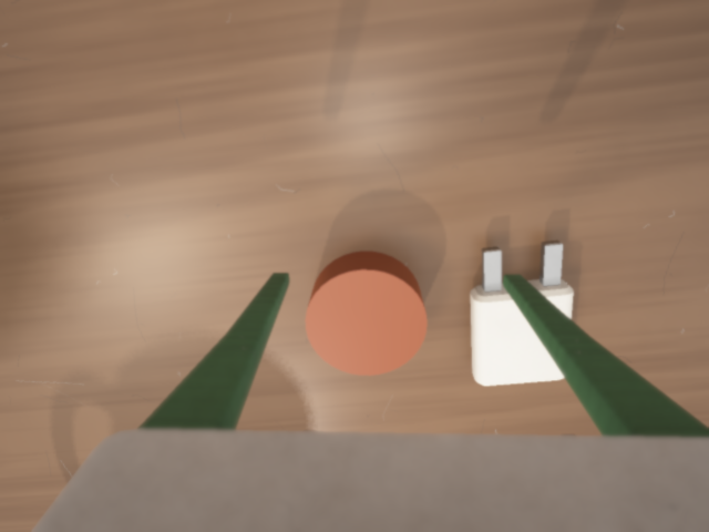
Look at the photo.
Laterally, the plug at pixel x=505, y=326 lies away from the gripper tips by 0.045 m to the right.
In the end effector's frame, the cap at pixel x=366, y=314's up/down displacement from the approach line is 0.021 m down.
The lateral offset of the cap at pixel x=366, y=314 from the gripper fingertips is 0.009 m to the left.
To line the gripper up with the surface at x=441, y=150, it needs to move 0.017 m to the right.
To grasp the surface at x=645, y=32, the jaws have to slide right.
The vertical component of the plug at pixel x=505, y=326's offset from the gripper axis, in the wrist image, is 0.029 m down.
